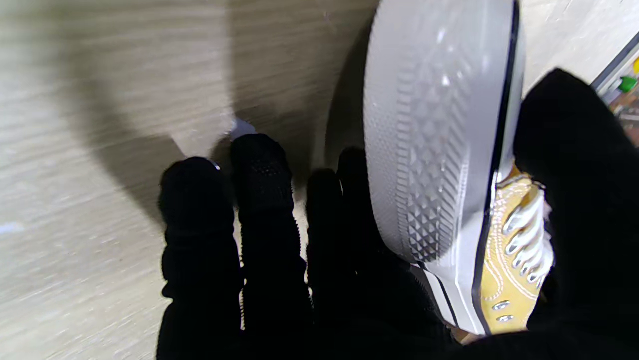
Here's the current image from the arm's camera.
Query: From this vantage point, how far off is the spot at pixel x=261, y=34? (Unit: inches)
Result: Its depth is about 3.0in.
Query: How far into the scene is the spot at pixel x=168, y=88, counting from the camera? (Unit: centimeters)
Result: That's 7.2cm.
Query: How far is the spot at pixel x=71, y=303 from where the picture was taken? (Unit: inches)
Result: Somewhere near 3.9in.
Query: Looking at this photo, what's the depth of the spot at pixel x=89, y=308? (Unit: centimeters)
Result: Looks like 10.6cm.
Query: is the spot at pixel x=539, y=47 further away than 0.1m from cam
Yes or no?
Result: Yes
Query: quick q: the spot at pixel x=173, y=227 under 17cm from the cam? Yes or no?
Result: Yes
